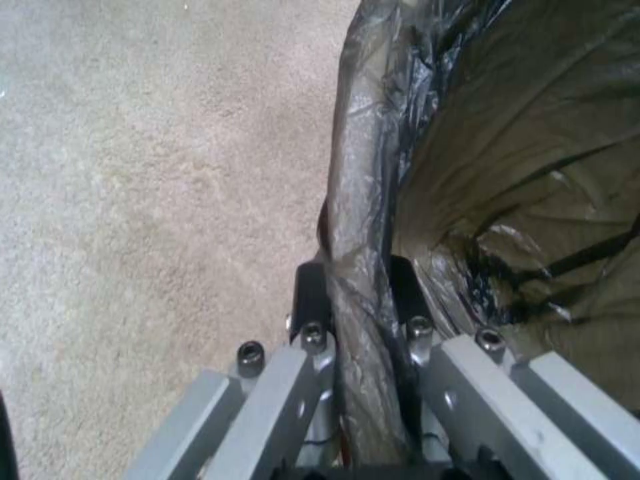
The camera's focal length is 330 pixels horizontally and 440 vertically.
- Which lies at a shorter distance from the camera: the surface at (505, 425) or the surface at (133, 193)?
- The surface at (505, 425)
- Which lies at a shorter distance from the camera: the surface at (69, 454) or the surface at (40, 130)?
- The surface at (69, 454)
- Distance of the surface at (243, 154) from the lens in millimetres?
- 368 mm
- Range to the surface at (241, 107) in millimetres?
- 386 mm
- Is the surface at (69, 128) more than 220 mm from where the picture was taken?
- Yes
